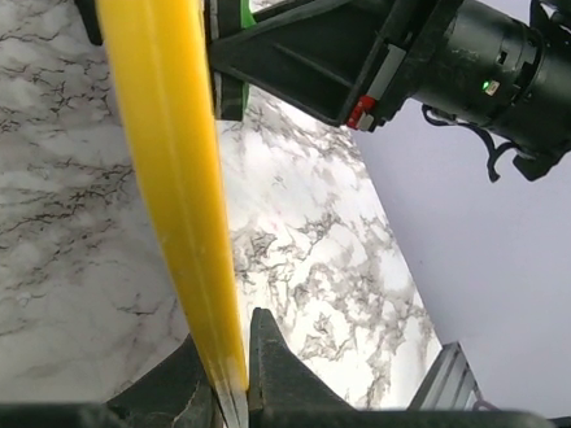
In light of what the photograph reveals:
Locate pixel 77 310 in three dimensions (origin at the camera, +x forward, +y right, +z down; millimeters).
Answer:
(237, -100, 46)

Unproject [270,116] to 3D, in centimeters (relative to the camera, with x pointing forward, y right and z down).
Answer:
(50.5, -1.5, -9.5)

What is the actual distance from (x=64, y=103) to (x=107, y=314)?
0.122 m

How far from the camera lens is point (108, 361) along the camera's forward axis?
24.0 cm

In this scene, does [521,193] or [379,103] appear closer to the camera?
[379,103]

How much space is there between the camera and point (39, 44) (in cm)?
28.6

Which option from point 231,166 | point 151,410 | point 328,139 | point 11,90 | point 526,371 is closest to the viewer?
point 151,410

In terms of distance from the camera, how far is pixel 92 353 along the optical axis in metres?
0.235

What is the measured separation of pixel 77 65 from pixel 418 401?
1.501 feet

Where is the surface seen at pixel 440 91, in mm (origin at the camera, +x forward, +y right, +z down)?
(273, 80, -63)

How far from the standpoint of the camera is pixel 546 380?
0.653 m

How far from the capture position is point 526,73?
0.875 ft

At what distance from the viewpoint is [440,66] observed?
0.862 ft

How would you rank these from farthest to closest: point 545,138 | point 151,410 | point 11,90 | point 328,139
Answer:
1. point 328,139
2. point 545,138
3. point 11,90
4. point 151,410

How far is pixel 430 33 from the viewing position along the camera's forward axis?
0.246m

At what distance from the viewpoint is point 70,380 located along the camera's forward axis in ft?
0.720

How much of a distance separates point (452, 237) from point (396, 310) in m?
0.156

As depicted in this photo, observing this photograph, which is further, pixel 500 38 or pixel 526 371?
pixel 526 371

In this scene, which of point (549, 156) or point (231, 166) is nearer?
point (549, 156)

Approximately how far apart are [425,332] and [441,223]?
0.148m

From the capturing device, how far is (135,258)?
282 millimetres

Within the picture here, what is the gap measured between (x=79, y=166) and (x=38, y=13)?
0.096 metres

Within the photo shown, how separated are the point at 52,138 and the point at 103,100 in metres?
0.054
